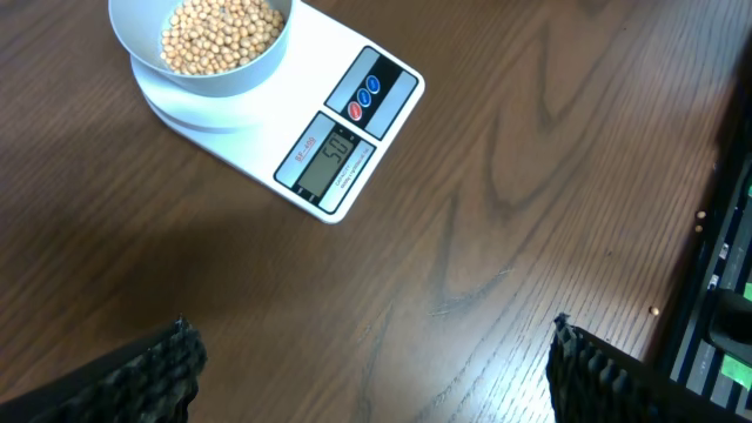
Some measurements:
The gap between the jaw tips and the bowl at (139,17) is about 28.9 centimetres.
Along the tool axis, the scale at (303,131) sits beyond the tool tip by 22.8 centimetres.
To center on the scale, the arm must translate left.
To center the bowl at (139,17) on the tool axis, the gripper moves 16.6 centimetres to the left and 7.8 centimetres up.
